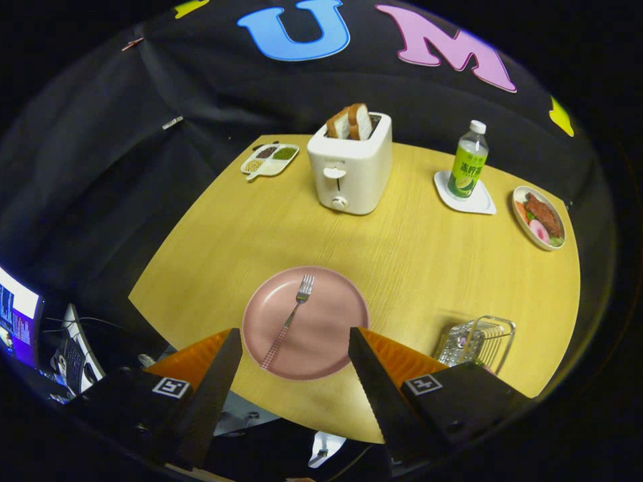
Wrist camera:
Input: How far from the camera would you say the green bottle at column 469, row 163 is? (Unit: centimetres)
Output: 32.6
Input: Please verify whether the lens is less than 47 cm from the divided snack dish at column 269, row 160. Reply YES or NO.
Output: NO.
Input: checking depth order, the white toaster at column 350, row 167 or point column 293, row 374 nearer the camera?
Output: point column 293, row 374
